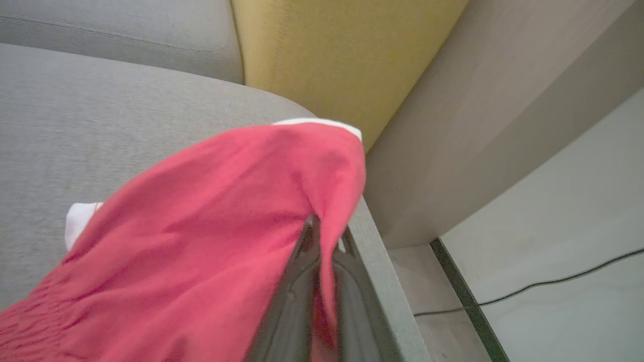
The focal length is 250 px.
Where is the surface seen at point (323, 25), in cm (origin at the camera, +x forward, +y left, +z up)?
(34.4, -0.2, 24.8)

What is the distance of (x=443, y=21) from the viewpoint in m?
0.369

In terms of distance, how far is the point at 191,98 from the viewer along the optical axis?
263mm

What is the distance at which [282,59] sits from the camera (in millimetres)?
389

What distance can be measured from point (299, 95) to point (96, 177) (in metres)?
0.328

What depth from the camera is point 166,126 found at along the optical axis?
0.219m

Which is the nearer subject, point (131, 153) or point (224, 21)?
point (131, 153)

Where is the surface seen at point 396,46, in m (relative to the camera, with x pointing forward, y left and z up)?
(0.380, -0.115, 0.242)

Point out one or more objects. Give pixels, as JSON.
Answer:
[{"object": "grey wall panel", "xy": [477, 125]}, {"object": "floor cable", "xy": [554, 281]}, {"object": "red cloth", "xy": [200, 241]}]

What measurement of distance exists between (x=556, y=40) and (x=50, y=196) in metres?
0.523

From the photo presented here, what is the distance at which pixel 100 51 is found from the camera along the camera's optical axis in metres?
0.332

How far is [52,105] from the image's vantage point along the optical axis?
18.5 cm

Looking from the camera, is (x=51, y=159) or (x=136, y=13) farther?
(x=136, y=13)

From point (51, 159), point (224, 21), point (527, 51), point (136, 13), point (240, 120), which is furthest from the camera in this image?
point (224, 21)

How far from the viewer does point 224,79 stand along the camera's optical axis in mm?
432

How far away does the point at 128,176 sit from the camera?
17.4 centimetres

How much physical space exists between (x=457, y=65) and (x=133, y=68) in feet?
1.506
